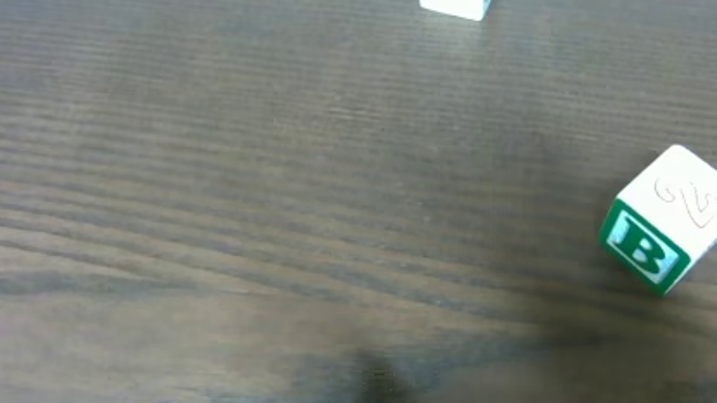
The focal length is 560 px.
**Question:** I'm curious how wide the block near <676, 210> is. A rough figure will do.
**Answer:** The breadth of the block near <676, 210> is about 0.04 meters.

